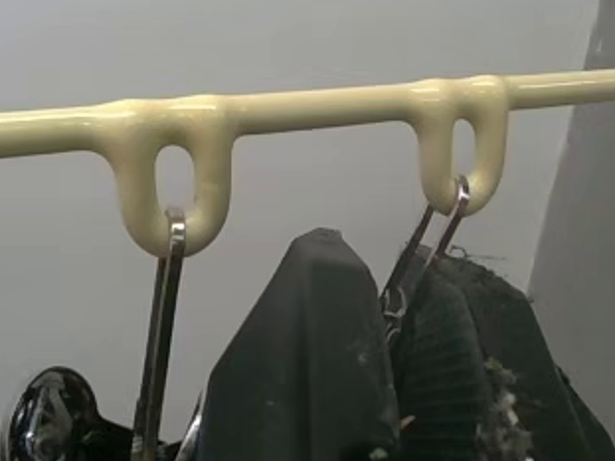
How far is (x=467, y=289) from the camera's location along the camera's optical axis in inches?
3.27

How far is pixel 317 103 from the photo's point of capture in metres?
0.125

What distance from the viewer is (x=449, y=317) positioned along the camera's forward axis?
8.0 centimetres

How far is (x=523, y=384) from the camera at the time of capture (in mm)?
70

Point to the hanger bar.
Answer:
(271,111)

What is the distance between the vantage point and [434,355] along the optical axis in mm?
78

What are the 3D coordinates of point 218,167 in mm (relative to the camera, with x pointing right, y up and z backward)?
(-14, 10, -121)

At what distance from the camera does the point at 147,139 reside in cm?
11.2

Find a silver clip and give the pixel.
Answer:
(84,454)

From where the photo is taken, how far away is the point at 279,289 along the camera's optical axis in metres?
0.082

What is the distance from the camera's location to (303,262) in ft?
0.276
